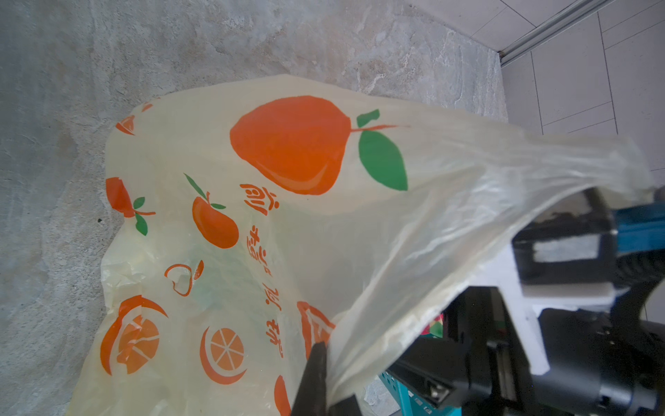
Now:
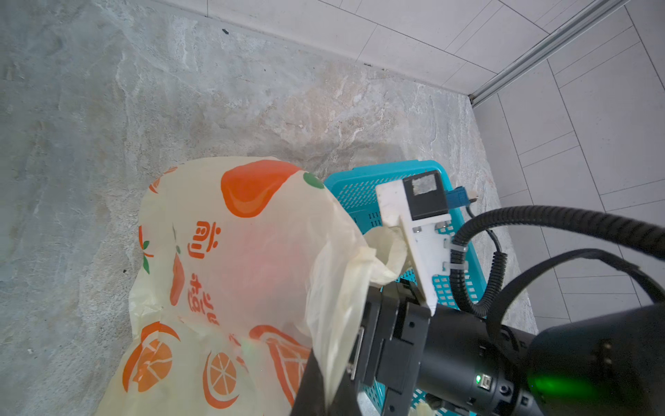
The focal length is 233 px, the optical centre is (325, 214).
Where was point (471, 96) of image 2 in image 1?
[501, 53]
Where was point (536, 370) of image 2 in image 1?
moved
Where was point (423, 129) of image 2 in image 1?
[447, 85]
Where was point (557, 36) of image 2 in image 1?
out of view
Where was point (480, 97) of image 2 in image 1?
[510, 55]
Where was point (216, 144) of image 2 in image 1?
[212, 72]
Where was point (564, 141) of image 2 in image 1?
[598, 112]
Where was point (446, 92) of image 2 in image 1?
[476, 45]
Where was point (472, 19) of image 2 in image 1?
out of view
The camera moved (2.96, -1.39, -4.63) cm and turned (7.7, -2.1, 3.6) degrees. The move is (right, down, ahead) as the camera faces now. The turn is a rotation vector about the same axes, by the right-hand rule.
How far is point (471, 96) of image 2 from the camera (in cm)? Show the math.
Match in image 1: (501, 53)
Lens distortion: small, but non-square pixels can throw off triangulation
Estimated depth ~ 71.9 cm
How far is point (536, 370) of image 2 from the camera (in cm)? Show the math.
Match in image 1: it moved, so can't triangulate
Estimated depth ~ 12.8 cm
